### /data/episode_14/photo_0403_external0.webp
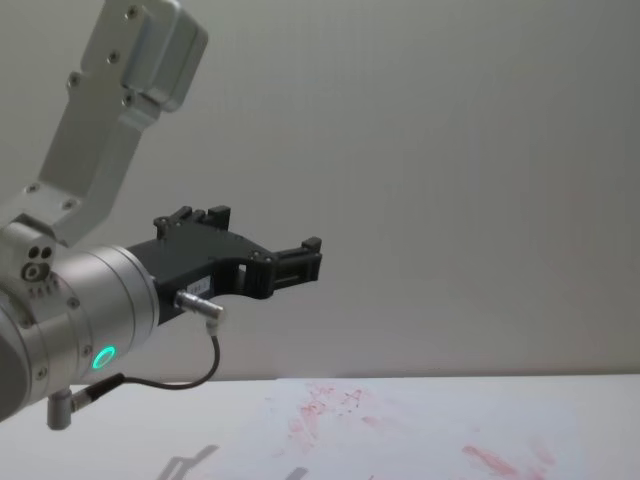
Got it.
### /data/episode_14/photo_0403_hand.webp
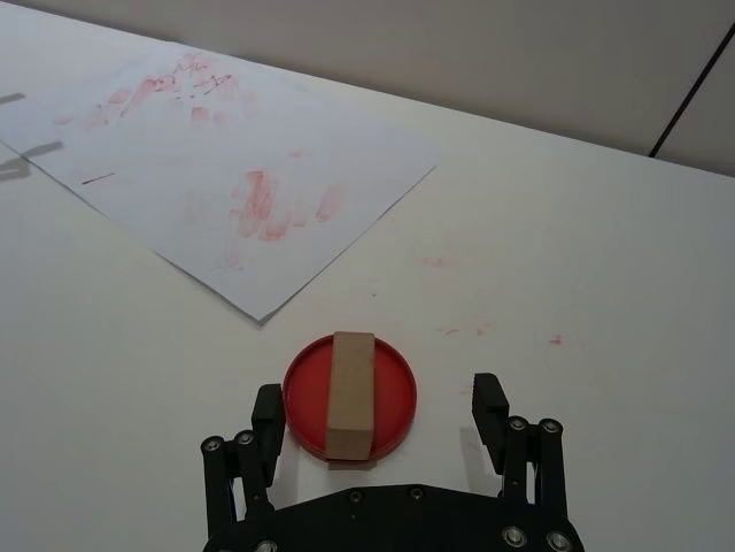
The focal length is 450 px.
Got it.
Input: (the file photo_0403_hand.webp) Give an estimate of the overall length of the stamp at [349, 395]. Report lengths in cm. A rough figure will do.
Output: 5cm
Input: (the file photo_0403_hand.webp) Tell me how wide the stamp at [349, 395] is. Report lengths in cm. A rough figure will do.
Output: 2cm
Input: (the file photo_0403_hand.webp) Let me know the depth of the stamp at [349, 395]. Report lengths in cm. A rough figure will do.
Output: 18cm
